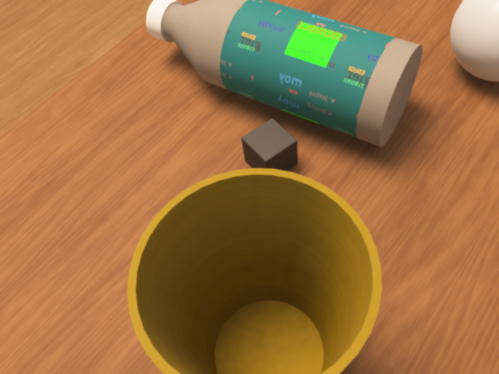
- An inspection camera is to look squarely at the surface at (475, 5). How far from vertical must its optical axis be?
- About 50°
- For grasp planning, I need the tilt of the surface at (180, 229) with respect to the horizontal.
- About 83°
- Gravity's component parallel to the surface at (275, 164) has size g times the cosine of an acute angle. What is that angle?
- About 0°
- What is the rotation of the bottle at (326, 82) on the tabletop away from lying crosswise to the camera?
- About 31°
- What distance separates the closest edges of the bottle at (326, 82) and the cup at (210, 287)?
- About 100 mm
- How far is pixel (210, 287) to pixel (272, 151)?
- About 99 mm
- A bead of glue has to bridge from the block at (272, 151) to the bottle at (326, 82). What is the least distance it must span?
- About 12 mm
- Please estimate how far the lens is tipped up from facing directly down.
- About 34°
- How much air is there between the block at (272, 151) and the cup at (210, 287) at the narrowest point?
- About 72 mm
